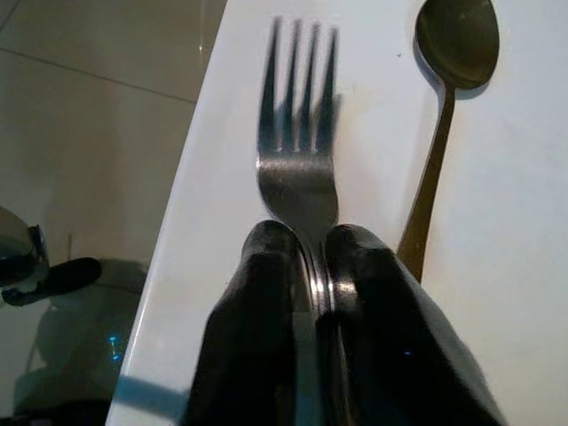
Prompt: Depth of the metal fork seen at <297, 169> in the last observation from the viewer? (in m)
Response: 0.123m

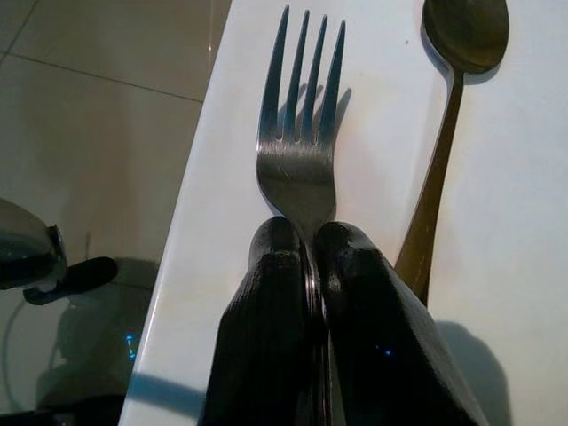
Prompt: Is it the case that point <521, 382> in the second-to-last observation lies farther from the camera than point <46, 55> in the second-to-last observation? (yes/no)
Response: No

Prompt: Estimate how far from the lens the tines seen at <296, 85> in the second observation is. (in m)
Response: 0.126m

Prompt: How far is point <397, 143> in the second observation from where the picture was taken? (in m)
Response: 0.121m

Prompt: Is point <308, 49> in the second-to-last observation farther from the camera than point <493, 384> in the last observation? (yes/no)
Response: Yes

